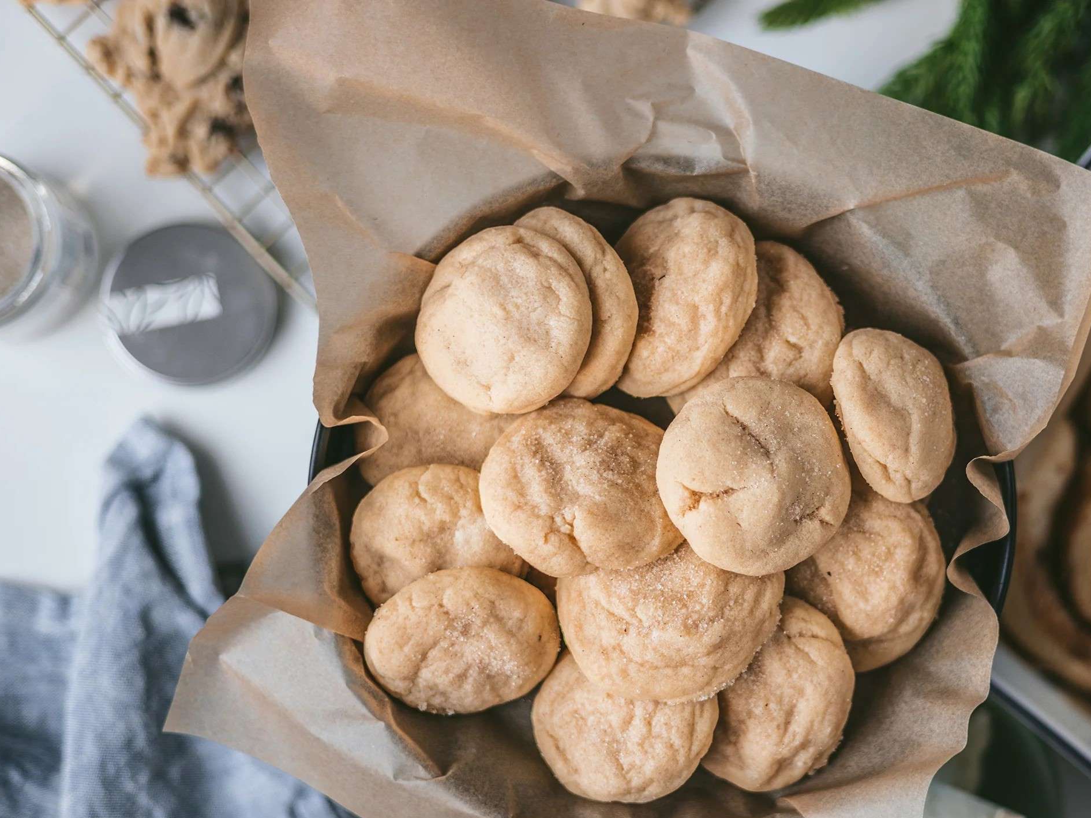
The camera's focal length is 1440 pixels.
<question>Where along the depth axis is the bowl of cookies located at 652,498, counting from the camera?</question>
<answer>41.9 cm</answer>
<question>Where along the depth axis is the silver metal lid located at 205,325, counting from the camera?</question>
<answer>54.0 cm</answer>
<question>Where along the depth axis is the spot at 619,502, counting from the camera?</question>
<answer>41.1 cm</answer>
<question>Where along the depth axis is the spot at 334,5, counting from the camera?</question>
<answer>40.3 cm</answer>
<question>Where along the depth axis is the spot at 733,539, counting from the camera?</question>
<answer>39.9 cm</answer>
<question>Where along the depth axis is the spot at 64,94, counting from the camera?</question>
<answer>56.0 cm</answer>
